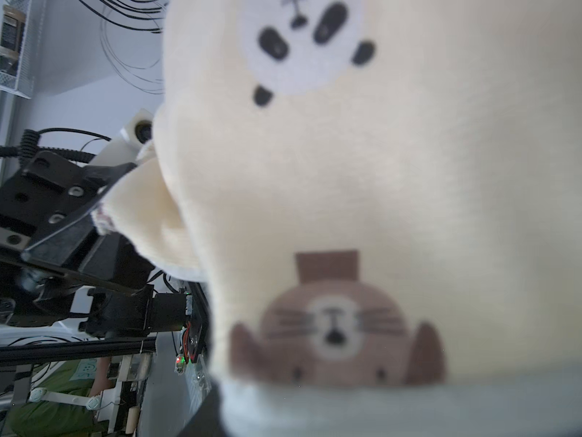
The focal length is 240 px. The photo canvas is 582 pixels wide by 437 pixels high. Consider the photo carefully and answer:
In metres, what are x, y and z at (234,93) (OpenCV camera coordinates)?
(-0.014, -0.030, 0.063)

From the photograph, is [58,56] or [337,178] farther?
[58,56]

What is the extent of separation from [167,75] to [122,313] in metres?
0.410

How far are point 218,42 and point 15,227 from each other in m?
0.190

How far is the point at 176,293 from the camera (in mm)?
448

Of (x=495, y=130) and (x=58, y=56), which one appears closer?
(x=495, y=130)

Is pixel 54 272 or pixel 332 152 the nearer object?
pixel 332 152

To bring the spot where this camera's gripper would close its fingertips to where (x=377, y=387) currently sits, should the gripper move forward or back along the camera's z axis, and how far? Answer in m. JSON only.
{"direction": "back", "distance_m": 0.048}

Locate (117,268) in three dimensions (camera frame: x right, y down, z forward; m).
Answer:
(-0.119, 0.032, 0.173)

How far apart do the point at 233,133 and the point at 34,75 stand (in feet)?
2.352

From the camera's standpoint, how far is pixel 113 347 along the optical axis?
0.639 m

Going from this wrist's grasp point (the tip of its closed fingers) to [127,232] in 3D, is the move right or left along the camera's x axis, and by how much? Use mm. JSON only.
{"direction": "left", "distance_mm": 77}

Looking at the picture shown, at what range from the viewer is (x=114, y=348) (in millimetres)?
641

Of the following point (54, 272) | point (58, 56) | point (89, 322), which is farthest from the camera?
point (58, 56)

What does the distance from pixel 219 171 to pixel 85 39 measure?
77.2cm

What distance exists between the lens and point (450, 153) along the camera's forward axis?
0.047 meters

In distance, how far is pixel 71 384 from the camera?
0.995m

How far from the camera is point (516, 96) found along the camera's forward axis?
0.045m

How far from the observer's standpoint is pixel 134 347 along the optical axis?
66.7 cm

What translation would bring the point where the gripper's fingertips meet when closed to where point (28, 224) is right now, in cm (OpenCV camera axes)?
(-17.1, -4.7, 6.7)

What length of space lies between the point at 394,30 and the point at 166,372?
0.684 meters

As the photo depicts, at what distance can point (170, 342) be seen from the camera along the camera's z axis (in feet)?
1.900

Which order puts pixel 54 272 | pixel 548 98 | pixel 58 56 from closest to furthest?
pixel 548 98, pixel 54 272, pixel 58 56

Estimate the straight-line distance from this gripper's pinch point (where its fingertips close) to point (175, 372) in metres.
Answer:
0.522

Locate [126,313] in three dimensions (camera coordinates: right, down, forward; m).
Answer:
(-0.248, 0.134, 0.382)

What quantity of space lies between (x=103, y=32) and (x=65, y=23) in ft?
0.213

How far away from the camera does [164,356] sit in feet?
1.964
